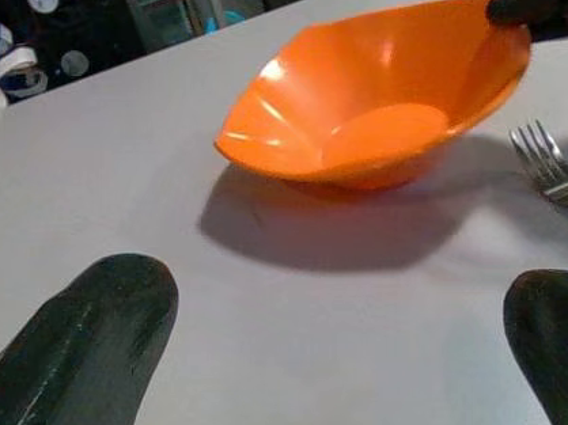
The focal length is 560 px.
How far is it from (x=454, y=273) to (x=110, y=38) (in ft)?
2.93

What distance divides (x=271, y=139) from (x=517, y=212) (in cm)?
16.5

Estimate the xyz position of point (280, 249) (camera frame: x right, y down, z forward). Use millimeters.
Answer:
(-2, 21, 317)

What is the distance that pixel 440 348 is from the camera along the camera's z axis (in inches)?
9.19

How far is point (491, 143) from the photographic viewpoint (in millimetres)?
349

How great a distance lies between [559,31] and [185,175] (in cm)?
26.0

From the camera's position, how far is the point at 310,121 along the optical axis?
400mm

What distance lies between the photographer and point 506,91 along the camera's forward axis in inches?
11.13

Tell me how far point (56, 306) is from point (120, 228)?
12.33 inches

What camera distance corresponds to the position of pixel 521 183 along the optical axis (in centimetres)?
30.9

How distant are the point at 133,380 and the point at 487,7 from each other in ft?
1.06

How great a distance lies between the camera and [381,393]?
0.22m

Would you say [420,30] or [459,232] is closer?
[459,232]

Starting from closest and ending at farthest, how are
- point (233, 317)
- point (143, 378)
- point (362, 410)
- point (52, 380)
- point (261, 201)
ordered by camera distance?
point (52, 380), point (143, 378), point (362, 410), point (233, 317), point (261, 201)

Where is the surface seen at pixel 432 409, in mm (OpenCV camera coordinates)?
(57, 76, 210)

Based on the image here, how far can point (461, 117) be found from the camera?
1.130ft

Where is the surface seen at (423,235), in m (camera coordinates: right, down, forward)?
(0.075, 0.013, 0.295)

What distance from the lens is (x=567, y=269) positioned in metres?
0.25

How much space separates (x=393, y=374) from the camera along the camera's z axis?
0.747ft

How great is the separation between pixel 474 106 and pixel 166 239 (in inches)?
8.16

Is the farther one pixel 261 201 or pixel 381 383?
pixel 261 201

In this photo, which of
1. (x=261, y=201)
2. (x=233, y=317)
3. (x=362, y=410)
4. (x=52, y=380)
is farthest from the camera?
(x=261, y=201)

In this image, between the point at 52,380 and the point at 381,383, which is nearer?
the point at 52,380
